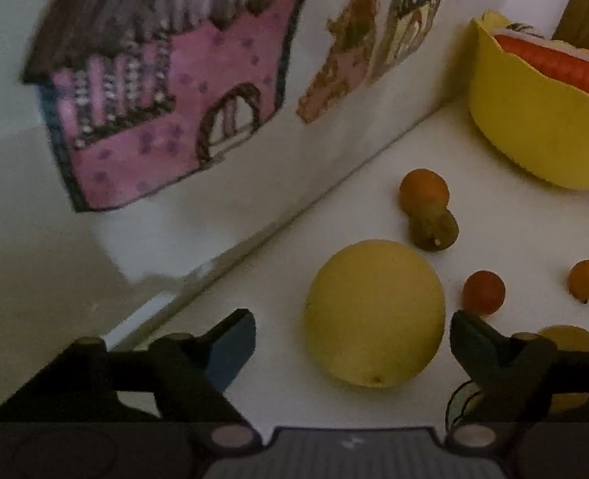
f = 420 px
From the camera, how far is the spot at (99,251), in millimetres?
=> Around 105 millimetres.
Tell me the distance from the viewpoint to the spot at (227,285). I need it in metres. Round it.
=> Around 0.19 metres.
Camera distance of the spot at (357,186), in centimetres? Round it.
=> Around 26 centimetres.
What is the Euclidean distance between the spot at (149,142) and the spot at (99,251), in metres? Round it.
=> Around 0.03 metres.
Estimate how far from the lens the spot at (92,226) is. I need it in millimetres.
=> Around 99 millimetres.
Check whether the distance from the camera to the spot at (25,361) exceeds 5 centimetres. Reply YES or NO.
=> YES.
